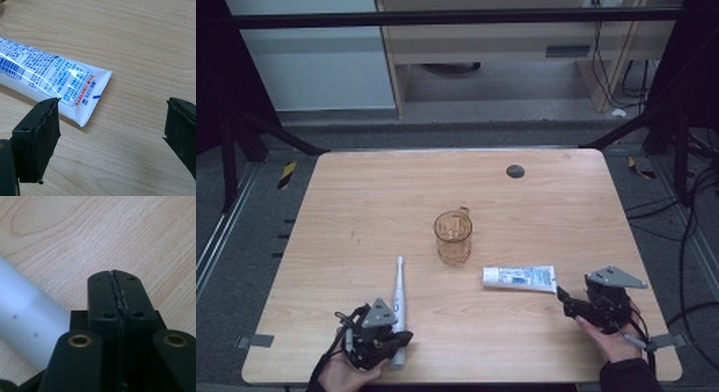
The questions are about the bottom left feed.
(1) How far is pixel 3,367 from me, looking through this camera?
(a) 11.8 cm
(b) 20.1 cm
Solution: (a) 11.8 cm
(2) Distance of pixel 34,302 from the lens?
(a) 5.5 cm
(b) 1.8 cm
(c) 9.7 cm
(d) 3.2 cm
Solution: (c) 9.7 cm
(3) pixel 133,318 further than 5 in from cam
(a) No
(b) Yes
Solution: (a) No
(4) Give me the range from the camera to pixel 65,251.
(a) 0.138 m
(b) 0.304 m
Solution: (a) 0.138 m
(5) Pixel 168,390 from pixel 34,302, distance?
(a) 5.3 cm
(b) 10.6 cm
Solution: (a) 5.3 cm
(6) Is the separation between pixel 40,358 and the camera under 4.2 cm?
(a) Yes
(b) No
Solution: (b) No
